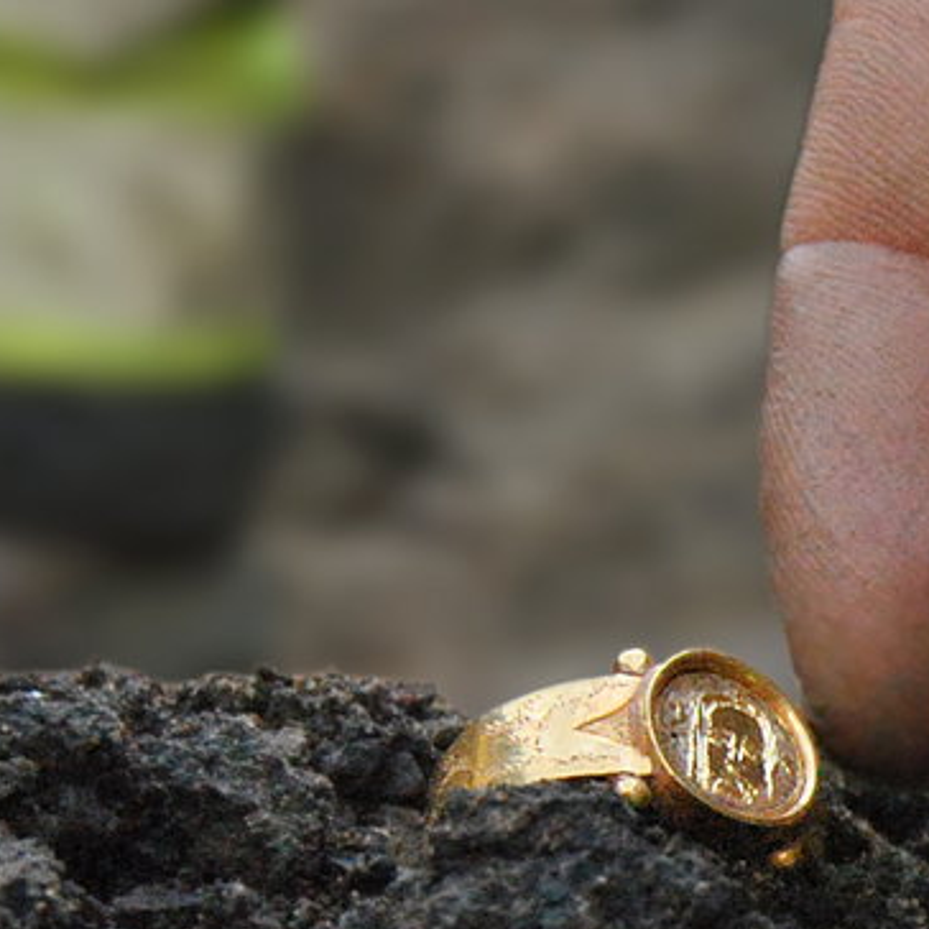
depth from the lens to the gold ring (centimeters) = 17.8
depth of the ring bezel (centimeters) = 19.3
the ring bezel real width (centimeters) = 1.1
